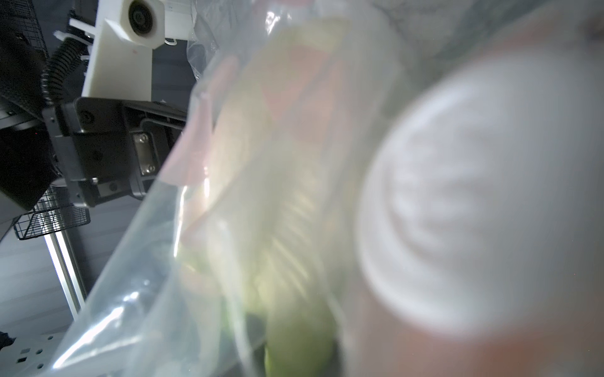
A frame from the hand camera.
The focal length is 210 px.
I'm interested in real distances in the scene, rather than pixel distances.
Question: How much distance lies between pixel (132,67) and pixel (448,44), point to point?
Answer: About 18.8 cm apart.

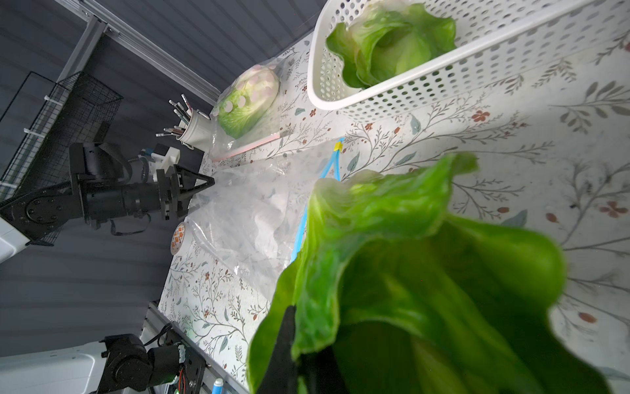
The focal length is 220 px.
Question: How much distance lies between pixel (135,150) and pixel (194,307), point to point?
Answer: About 49.4 cm apart.

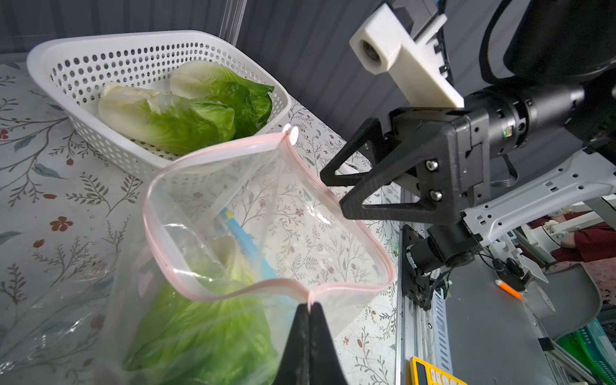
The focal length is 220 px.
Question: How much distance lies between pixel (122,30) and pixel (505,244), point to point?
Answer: About 119.9 cm apart.

